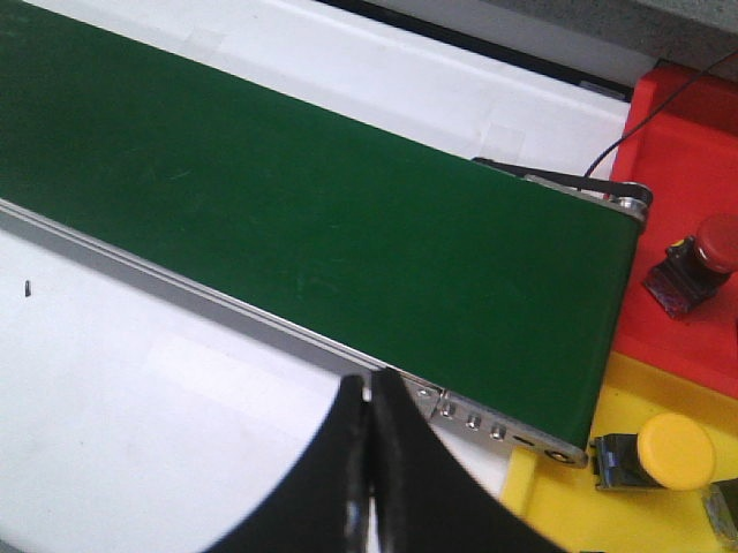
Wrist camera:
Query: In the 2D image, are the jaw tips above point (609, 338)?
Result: No
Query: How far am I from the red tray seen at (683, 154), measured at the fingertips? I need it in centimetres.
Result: 43.6 centimetres
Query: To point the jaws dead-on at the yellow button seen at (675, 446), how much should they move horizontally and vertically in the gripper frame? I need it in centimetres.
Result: Right: 15.0 centimetres, down: 11.2 centimetres
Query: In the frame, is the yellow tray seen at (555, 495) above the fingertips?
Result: No
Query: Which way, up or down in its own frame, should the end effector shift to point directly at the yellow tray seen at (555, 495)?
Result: Down
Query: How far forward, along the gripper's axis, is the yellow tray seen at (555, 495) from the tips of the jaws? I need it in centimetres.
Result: 17.1 centimetres
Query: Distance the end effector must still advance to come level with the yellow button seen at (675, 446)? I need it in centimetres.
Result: 13.1 centimetres
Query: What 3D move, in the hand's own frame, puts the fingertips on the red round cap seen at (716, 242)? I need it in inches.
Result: Right: 8.0 inches, down: 1.3 inches, forward: 8.4 inches
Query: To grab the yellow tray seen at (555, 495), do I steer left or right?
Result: Right
